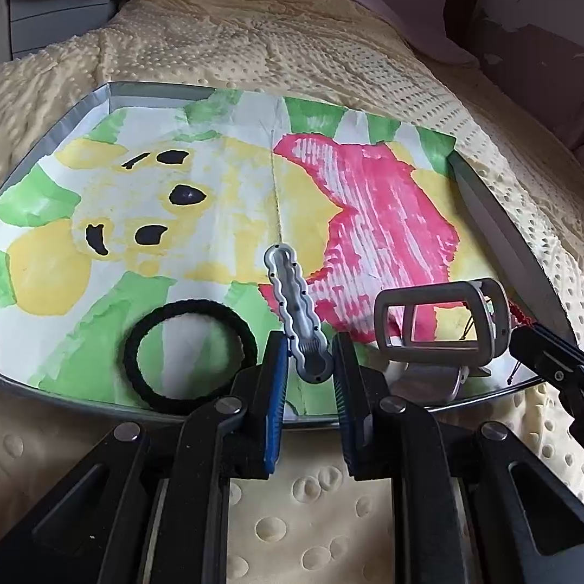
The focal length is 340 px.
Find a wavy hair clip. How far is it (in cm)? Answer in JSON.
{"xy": [296, 313], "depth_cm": 12.1}
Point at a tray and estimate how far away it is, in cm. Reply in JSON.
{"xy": [505, 226], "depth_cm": 25.0}
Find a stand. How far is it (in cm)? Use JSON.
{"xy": [440, 323], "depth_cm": 18.6}
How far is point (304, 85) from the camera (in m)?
0.395
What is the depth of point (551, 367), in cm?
12.3
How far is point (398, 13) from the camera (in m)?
1.067
